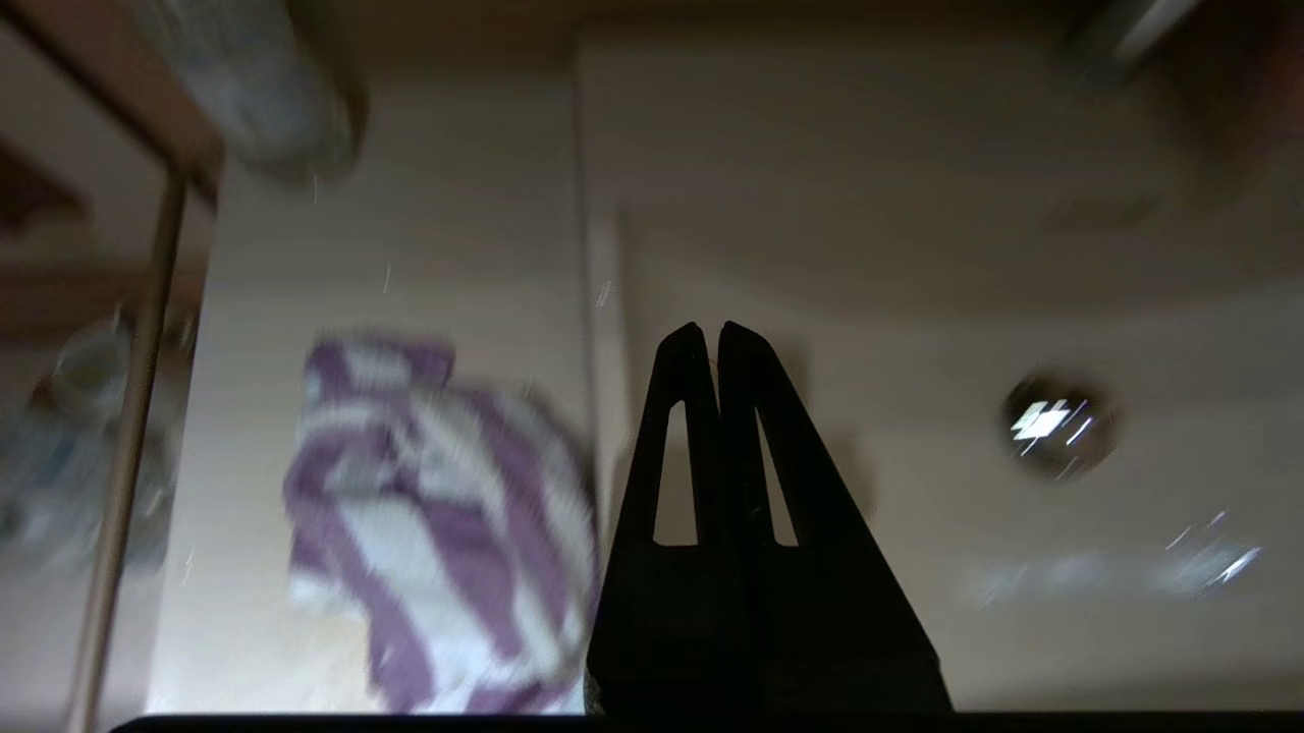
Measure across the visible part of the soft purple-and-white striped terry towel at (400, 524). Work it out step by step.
True size ≈ 12.3 cm
Edge pixels: (293, 524), (593, 524)
Apparent size = 593 − 293 = 300 px
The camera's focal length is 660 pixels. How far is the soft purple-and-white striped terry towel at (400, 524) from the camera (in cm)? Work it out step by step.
Depth = focal length × true size ÷ apparent size = 660 × 12.3 ÷ 300 = 27.1 cm
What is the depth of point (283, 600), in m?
0.340
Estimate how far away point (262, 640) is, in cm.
33.2
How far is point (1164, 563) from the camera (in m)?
0.405
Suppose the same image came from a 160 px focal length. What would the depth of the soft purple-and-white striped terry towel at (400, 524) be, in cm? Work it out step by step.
Depth = focal length × true size ÷ apparent size = 160 × 12.3 ÷ 300 = 6.6 cm
